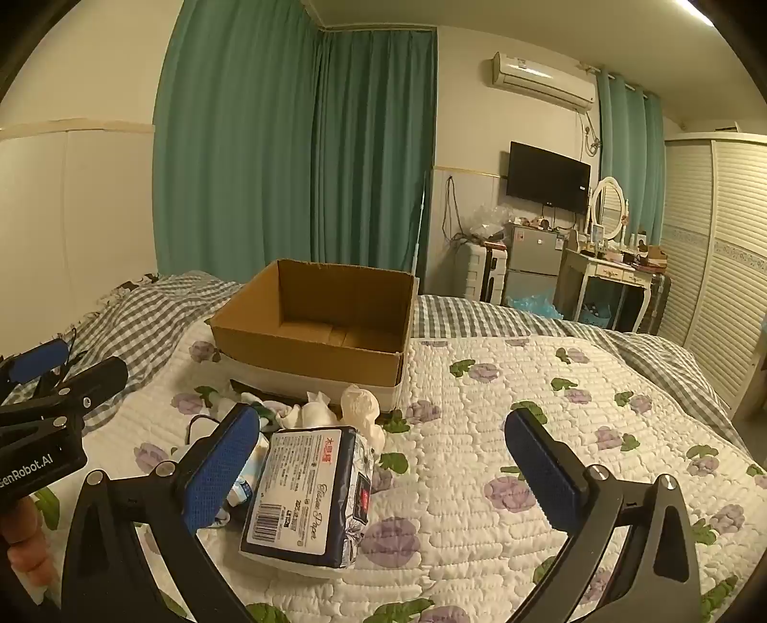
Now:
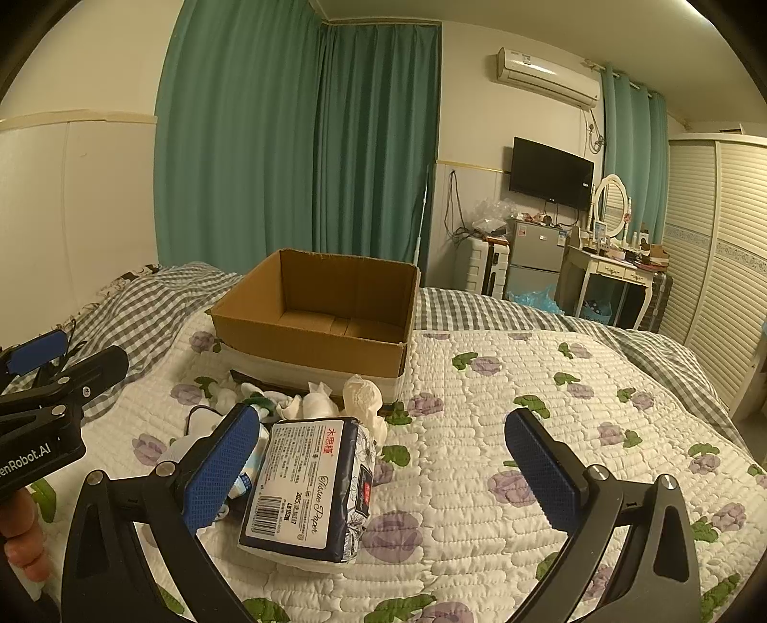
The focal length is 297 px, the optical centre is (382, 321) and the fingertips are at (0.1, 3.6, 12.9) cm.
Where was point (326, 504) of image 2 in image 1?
[325, 511]
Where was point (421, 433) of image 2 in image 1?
[419, 441]
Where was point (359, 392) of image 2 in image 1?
[357, 401]
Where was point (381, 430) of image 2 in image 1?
[379, 438]
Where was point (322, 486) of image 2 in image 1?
[321, 494]
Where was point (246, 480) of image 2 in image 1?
[247, 488]
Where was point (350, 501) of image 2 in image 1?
[348, 509]
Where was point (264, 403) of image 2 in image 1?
[264, 413]
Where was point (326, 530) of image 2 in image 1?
[325, 536]
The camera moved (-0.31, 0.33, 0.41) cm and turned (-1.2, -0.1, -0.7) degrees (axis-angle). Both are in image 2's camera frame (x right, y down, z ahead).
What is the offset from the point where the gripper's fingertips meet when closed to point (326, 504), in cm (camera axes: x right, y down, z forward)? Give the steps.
Same point in image 1: (325, 511)
Lens distortion: too large to triangulate
Estimated depth: about 16.0 cm
Right of the camera: about -3.6 cm
Down from the camera: about 11.6 cm
Offset = (right, down, depth) - fingertips = (-3.6, 11.6, 16.0) - (0.1, 3.6, 12.9) = (-3.7, 8.0, 3.1) cm
Between the fingers? no
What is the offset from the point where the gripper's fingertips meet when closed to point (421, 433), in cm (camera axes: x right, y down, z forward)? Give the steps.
Same point in image 1: (419, 441)
Lens distortion: small
Without the rotation = (419, 441) rotated by (1.2, 0.1, 0.7) degrees = (418, 434)
Shift in x = 418 - 421 = -3 px, too small to triangulate
Estimated depth: about 29.5 cm
Right of the camera: about 4.1 cm
Down from the camera: about 11.8 cm
Offset = (right, down, depth) - fingertips = (4.1, 11.8, 29.5) - (0.1, 3.6, 12.9) = (4.0, 8.2, 16.6) cm
Between the fingers? no
